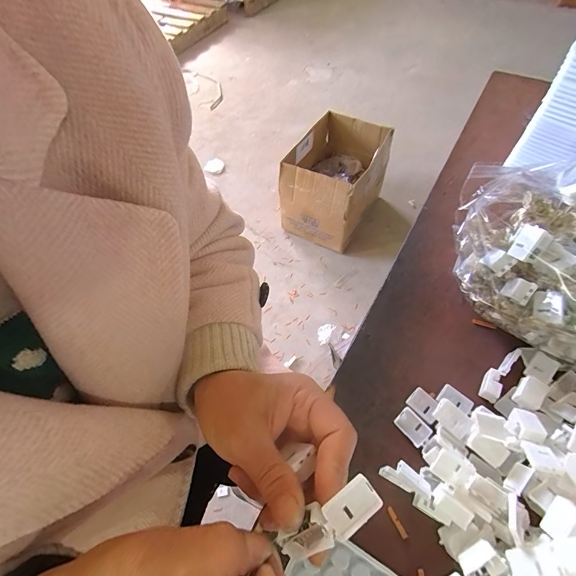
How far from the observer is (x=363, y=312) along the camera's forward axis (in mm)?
1165

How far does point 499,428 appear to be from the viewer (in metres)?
0.263

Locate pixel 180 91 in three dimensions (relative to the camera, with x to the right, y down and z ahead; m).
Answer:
(-0.069, -0.127, 0.220)

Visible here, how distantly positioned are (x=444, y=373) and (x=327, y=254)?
989 millimetres

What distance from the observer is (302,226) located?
4.184ft

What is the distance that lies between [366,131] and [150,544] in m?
1.368

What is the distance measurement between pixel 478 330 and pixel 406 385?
3.95 inches

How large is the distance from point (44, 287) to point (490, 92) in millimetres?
698

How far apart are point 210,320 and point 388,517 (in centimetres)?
20.5

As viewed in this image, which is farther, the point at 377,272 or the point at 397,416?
the point at 377,272

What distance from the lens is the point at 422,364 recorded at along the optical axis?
0.324 meters

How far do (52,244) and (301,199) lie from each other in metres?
1.081

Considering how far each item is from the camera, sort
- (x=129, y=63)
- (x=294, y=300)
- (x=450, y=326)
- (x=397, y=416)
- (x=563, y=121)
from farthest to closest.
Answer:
1. (x=294, y=300)
2. (x=563, y=121)
3. (x=450, y=326)
4. (x=397, y=416)
5. (x=129, y=63)

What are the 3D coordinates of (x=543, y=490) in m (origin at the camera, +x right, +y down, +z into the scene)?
(0.186, 0.147, 0.247)

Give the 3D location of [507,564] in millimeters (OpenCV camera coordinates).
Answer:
(143, 181, 222)

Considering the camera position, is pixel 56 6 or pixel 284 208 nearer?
pixel 56 6

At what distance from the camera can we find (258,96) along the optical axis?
6.338ft

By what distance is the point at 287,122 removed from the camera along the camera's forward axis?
5.926ft

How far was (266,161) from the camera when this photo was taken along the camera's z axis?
1622mm

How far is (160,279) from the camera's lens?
22.3cm

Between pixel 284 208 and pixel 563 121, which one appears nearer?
pixel 563 121

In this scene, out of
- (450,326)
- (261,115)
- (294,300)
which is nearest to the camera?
(450,326)

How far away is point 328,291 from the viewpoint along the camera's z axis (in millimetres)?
1214
